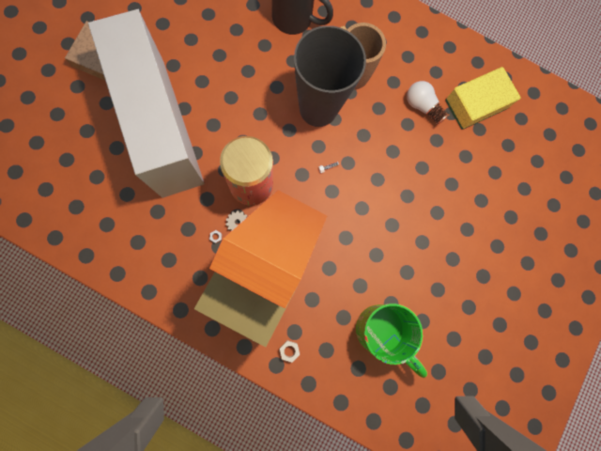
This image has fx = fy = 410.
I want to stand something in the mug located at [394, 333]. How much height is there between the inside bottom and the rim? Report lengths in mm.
70 millimetres.
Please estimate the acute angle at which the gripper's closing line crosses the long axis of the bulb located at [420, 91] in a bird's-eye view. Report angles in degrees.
50 deg.
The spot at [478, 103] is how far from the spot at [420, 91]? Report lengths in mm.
92 millimetres.
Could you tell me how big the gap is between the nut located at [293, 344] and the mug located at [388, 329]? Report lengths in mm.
88 millimetres.
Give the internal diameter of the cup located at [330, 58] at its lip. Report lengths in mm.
87 millimetres.
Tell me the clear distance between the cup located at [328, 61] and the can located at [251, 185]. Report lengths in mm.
88 millimetres.
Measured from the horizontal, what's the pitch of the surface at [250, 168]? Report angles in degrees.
0 deg.
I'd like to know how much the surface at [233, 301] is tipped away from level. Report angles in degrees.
0 deg.
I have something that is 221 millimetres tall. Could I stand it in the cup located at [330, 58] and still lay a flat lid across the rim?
No.
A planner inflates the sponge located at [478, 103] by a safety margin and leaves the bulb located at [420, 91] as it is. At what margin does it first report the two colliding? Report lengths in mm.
19 millimetres.
